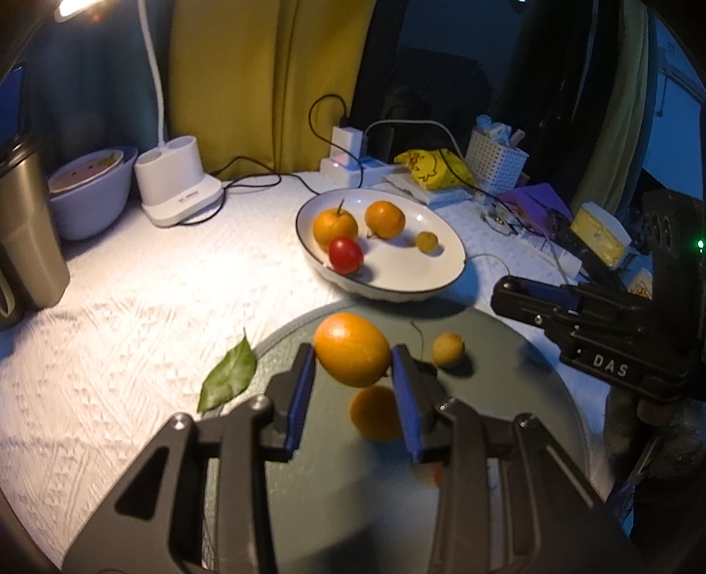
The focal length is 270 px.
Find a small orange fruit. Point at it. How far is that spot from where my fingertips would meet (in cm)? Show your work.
Where the fingertips would meet: at (350, 355), depth ≈ 13.1 cm
Small orange fruit: at (351, 349), depth ≈ 11.1 cm
Forward = object depth - fingertip depth = 11.1 - 13.1 = -2.0 cm
Right of the fingertips ≈ 0.0 cm
Down from the fingertips ≈ -0.8 cm
Straight-line distance = sqrt(forward^2 + right^2 + down^2) = sqrt((-2.0)^2 + 0.0^2 + (-0.8)^2) = 2.2 cm
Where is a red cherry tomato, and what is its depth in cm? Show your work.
Location: (344, 252)
Opposite edges: (329, 259), (362, 251)
Size in pixels = sqrt((362 - 329)^2 + (259 - 251)^2) = 34 px
Physical size ≈ 2.9 cm
Distance = focal length * physical size / size in pixels = 270 * 2.9 / 34 = 23.0 cm
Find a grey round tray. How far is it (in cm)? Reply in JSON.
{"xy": [351, 505], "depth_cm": 11.6}
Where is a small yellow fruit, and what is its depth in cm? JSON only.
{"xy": [447, 349], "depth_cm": 18.2}
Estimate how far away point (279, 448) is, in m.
0.065
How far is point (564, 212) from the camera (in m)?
0.427
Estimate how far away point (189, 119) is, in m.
0.262
